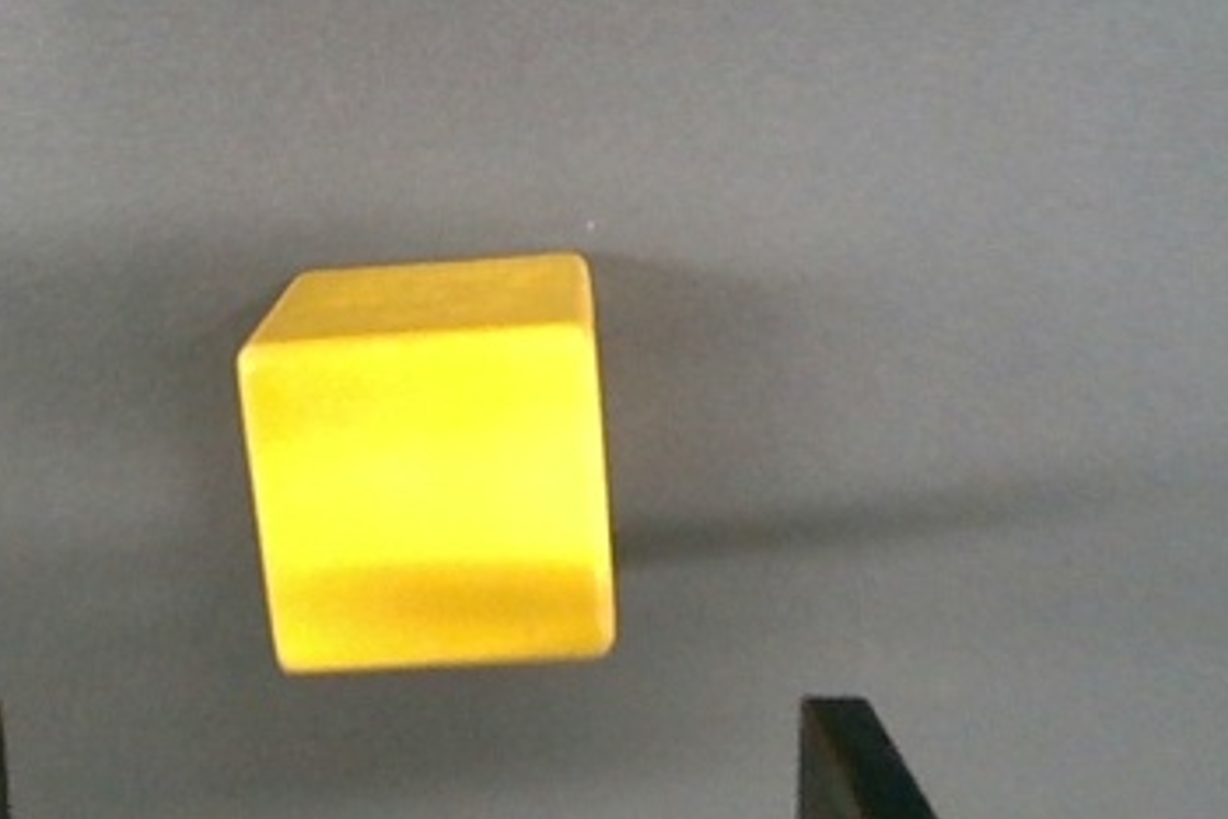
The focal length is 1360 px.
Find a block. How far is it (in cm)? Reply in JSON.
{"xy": [421, 470], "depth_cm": 18.4}
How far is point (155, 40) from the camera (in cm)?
22.7
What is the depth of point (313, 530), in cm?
18.6
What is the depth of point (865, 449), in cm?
23.6
